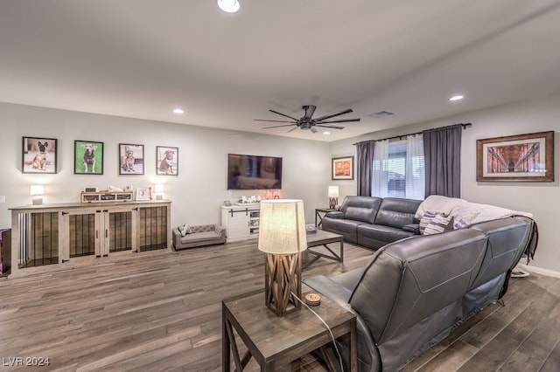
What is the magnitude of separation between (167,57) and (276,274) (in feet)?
7.61

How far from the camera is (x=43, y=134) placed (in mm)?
3873

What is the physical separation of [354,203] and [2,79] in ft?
19.9

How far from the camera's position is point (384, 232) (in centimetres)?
420

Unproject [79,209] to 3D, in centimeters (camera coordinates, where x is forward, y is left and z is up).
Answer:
(369, 317, -37)

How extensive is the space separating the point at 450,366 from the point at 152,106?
4672 millimetres

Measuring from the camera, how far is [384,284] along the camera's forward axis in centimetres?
126

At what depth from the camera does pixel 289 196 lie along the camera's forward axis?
635 cm

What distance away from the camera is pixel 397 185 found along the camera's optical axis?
523cm

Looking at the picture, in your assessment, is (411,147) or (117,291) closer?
(117,291)

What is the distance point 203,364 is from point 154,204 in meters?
3.25

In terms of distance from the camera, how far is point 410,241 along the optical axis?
141 centimetres

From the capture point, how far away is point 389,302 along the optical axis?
1260 mm

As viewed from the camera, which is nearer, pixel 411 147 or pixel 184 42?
pixel 184 42

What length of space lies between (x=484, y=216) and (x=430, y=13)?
2936 mm

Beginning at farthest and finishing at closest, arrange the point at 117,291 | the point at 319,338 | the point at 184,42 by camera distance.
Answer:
the point at 117,291 > the point at 184,42 > the point at 319,338

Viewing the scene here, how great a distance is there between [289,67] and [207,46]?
85 cm

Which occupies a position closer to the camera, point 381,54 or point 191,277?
point 381,54

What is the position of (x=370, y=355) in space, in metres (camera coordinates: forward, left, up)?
(1.38, -0.53, -1.00)

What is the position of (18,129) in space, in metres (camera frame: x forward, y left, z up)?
(3.73, 4.17, 0.90)

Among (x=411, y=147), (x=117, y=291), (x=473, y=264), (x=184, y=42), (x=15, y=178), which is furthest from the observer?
(x=411, y=147)

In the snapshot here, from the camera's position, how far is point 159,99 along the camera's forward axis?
136 inches

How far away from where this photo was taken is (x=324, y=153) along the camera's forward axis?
23.0 ft
